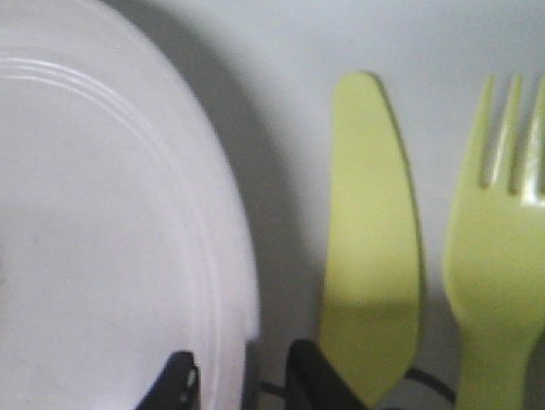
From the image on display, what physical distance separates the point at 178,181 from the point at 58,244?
42mm

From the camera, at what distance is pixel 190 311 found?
0.160 meters

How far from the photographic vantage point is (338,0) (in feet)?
0.535

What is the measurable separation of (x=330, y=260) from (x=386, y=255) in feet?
0.042

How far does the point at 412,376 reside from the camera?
13.9 centimetres

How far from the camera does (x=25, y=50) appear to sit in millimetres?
179

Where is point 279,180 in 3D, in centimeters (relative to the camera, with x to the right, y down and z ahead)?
(0.2, -0.6, 15.9)

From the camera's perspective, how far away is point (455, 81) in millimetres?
149

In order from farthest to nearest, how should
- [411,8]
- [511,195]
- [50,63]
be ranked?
[50,63] → [411,8] → [511,195]

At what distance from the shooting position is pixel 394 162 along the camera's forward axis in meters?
0.148

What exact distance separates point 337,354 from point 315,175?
0.145 ft

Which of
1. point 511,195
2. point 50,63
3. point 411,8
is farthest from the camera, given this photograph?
point 50,63

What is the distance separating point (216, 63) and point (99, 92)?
0.035m

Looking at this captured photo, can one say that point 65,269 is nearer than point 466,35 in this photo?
No

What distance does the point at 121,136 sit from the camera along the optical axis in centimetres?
17.3

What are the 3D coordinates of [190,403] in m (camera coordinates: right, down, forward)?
(-0.013, 0.032, 0.100)

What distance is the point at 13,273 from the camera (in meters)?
0.178

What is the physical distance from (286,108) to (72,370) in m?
0.092

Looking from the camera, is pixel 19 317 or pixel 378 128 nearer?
pixel 378 128

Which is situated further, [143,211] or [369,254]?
[143,211]

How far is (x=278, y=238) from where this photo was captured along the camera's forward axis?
15.7cm

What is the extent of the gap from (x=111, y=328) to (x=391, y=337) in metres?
0.075

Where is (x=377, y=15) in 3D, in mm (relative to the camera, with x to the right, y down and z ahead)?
(26, -47, 159)
